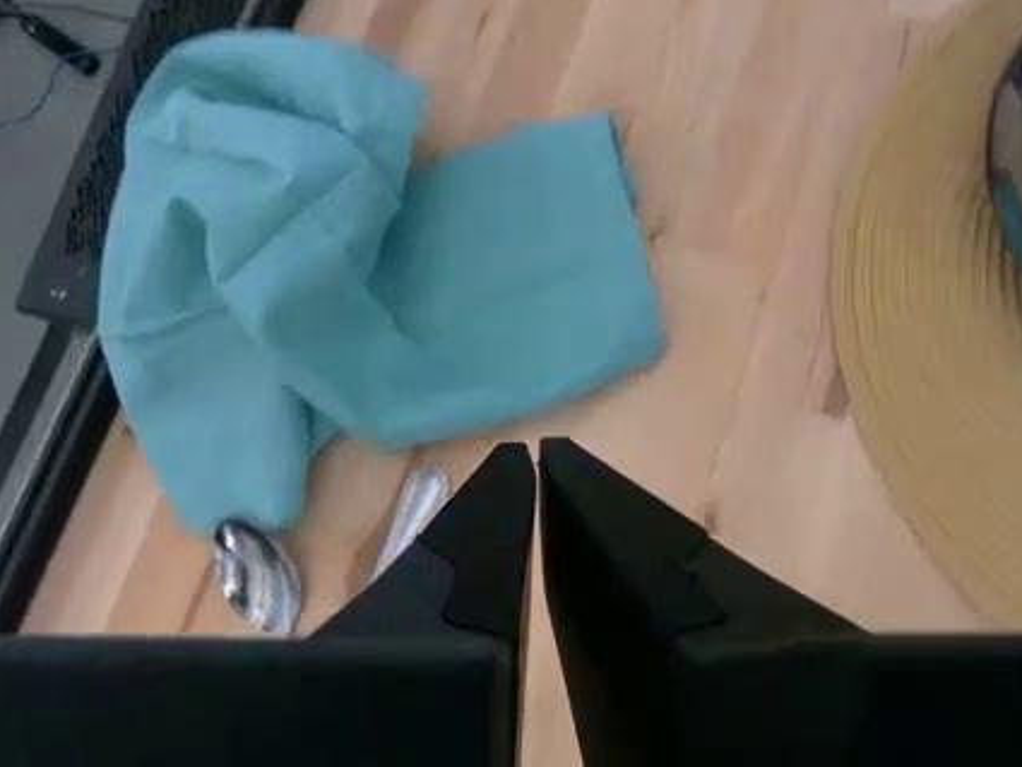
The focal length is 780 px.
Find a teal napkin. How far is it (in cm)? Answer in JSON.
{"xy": [361, 263], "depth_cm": 36.5}
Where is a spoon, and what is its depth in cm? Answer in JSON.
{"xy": [258, 571], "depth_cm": 36.9}
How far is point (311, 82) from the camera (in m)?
0.376
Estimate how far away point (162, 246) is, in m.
0.372
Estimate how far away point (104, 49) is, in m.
1.751
